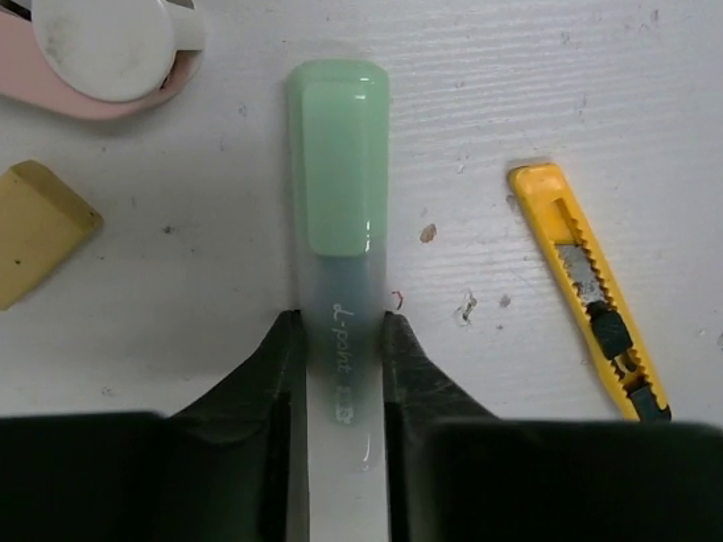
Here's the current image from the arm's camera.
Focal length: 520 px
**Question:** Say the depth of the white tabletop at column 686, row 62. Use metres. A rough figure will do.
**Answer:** 0.13 metres

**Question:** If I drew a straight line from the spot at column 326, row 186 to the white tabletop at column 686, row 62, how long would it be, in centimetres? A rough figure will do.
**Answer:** 10 centimetres

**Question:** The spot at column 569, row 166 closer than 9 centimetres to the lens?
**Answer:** no

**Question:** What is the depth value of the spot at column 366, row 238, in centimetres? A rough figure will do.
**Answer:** 13 centimetres

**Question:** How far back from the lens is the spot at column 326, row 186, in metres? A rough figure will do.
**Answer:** 0.12 metres

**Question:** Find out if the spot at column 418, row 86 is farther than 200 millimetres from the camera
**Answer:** no

